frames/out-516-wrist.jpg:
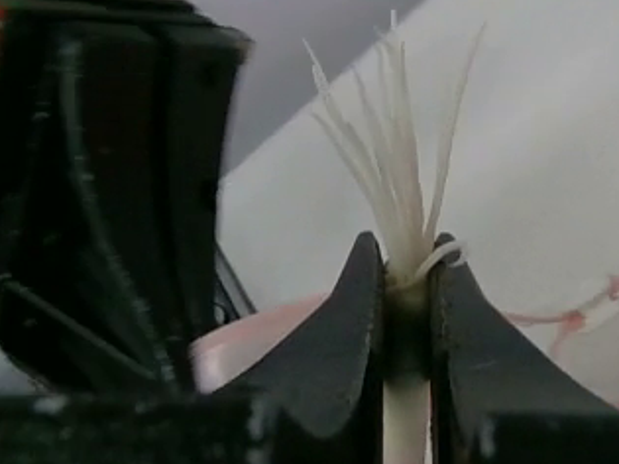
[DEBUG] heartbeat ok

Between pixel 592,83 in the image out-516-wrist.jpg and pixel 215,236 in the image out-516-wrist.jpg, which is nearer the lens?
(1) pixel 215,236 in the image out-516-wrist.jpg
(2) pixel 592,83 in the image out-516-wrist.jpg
1

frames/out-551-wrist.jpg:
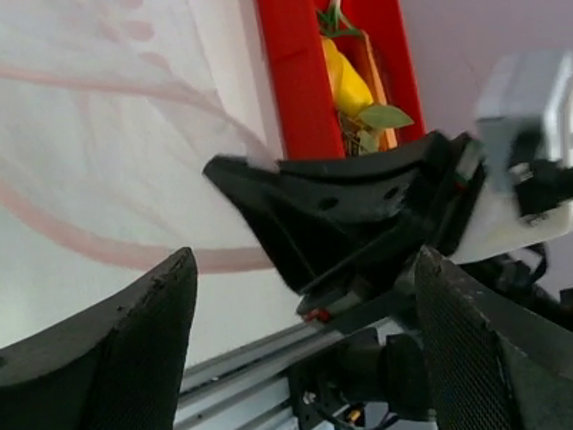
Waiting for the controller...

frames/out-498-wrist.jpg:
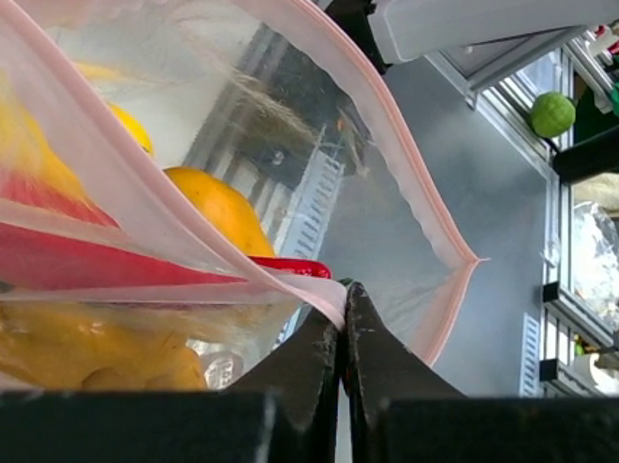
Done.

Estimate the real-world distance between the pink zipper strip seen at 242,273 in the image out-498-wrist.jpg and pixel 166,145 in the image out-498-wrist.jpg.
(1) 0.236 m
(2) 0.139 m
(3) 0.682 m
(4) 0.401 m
4

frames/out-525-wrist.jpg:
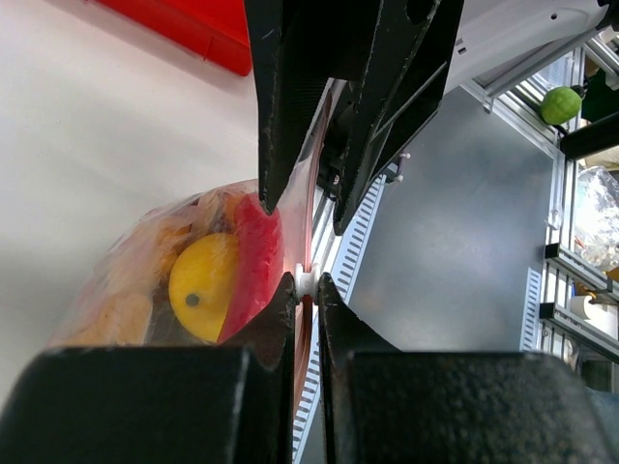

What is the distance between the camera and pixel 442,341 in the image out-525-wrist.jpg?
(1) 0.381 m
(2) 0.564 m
2

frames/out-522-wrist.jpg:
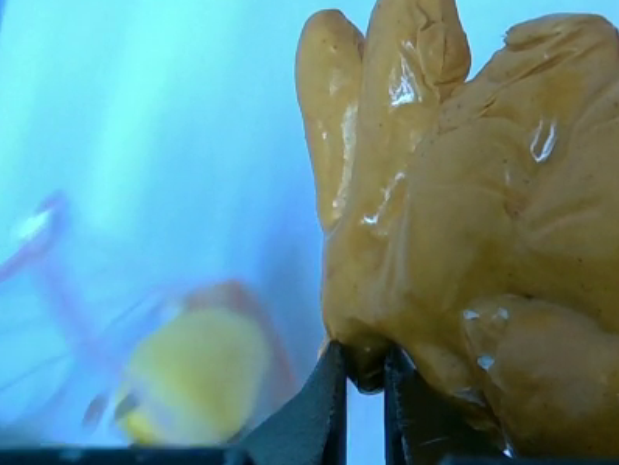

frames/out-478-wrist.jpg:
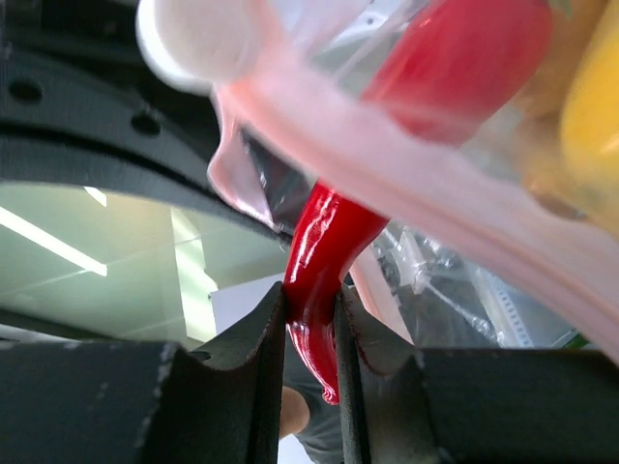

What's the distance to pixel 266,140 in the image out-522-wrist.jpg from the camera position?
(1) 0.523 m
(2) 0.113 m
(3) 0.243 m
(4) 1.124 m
1

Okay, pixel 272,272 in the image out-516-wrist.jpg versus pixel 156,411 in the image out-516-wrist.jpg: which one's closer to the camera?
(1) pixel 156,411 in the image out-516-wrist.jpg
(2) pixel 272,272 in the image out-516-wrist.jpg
1

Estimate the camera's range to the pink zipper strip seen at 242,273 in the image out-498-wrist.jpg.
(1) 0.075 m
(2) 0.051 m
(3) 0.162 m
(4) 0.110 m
4

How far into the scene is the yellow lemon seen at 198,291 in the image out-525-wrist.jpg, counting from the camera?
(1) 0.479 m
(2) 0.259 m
2

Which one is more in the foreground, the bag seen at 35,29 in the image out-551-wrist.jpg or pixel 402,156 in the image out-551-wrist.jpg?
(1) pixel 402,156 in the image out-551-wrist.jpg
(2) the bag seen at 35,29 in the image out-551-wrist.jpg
1

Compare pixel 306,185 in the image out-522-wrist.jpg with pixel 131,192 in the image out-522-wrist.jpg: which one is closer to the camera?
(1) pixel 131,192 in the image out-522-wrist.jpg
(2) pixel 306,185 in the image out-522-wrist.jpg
2

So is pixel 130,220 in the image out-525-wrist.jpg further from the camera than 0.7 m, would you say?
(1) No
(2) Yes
1

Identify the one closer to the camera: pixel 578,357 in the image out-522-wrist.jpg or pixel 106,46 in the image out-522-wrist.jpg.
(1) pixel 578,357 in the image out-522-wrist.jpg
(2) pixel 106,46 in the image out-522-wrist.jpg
1

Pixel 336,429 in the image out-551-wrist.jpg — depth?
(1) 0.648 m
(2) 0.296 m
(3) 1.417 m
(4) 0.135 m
1

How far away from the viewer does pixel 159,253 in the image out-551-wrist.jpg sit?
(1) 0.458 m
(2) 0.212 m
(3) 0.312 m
1

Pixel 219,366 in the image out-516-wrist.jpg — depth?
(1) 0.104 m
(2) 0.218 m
2

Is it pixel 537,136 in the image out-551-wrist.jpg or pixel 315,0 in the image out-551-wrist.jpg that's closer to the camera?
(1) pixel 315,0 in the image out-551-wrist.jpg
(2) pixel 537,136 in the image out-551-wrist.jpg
2

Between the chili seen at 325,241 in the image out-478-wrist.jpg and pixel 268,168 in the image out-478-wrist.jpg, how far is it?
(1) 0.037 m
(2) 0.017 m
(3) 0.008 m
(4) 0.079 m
1

